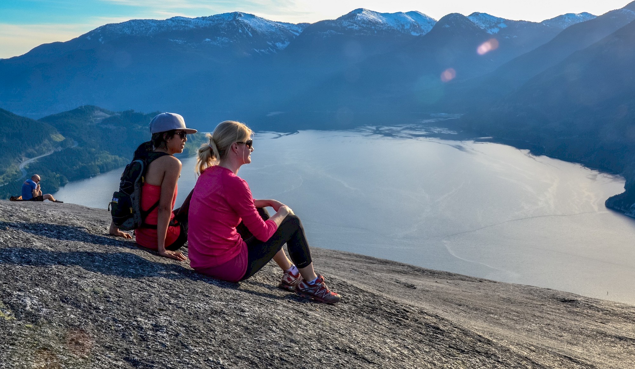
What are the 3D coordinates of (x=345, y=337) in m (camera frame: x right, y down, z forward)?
(0.21, 1.12, 3.27)

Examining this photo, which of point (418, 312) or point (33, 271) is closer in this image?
point (33, 271)

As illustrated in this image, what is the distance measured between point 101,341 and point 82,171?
8003cm

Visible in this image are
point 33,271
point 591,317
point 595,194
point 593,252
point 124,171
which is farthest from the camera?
point 595,194

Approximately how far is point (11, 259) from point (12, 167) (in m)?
85.8

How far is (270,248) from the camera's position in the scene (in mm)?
3564

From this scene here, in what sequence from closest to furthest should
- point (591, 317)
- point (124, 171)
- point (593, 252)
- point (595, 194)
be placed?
point (124, 171)
point (591, 317)
point (593, 252)
point (595, 194)

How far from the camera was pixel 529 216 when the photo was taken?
5038cm

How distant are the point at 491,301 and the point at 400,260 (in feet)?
101

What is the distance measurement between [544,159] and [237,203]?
8607cm

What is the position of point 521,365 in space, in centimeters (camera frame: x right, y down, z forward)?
(164, 146, 358)

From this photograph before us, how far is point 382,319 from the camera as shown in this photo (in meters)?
3.96

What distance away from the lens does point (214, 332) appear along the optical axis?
284 centimetres

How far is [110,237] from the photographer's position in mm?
4488

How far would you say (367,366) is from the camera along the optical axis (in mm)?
2938

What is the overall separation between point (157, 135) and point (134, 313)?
1655 mm

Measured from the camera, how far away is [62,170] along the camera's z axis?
237ft

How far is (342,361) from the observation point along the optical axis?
9.61ft

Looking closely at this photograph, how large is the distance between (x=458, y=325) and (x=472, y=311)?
186 cm

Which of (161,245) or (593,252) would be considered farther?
(593,252)

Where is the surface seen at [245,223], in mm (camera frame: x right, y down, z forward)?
(-531, 290, 3299)

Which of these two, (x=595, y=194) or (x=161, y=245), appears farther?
(x=595, y=194)

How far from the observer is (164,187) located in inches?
149
